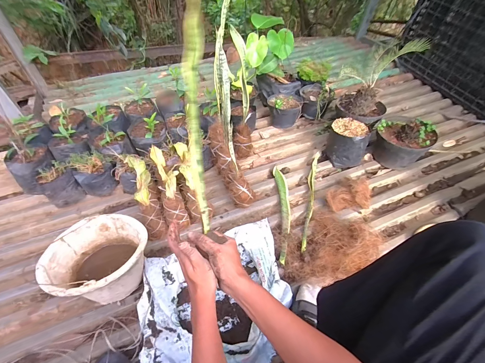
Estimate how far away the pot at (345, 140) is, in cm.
105.0
